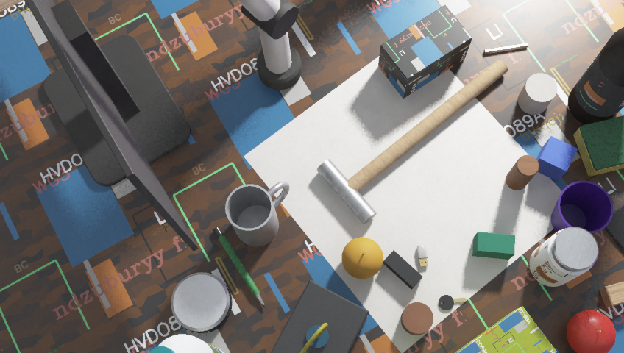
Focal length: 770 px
the can seen at (x=201, y=302) depth	43.4 in
the can seen at (x=201, y=302) to the block seen at (x=402, y=269) straight line	11.6 in
farther object (the surface at (x=564, y=247) | the surface at (x=296, y=54))	the surface at (x=296, y=54)
deeper of the surface at (x=88, y=224) and the surface at (x=345, y=346)	the surface at (x=88, y=224)
